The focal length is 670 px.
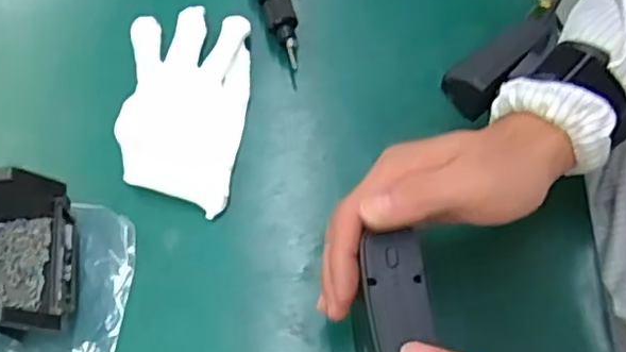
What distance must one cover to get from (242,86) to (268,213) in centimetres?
10.5

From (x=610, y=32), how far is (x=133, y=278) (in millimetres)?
321

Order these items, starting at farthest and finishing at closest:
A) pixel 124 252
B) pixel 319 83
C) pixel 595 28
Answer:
pixel 319 83 → pixel 124 252 → pixel 595 28

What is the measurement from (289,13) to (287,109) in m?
0.07

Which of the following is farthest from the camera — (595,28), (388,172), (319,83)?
(319,83)

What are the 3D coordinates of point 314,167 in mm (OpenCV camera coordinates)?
(0, -6, 478)

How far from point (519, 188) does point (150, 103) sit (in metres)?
0.26

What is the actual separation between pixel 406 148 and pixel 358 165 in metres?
0.12

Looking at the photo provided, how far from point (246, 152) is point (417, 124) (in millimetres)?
122

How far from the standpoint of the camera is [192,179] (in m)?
0.46

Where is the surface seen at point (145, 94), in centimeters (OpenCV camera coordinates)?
(-12.4, -6.1, 48.5)

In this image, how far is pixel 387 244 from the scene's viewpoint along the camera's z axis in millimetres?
343

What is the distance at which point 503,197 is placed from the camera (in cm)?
34.4

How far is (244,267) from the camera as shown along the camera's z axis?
17.74 inches

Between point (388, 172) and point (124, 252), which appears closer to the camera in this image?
point (388, 172)

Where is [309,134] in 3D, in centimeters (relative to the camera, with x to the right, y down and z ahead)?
(-0.3, -3.0, 48.7)

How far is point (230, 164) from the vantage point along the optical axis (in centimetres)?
48.0

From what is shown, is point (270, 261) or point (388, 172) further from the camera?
point (270, 261)

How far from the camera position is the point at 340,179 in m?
0.47

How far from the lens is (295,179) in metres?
0.47

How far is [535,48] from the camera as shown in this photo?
1.402 feet

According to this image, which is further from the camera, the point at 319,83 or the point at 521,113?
the point at 319,83

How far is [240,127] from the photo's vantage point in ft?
1.62
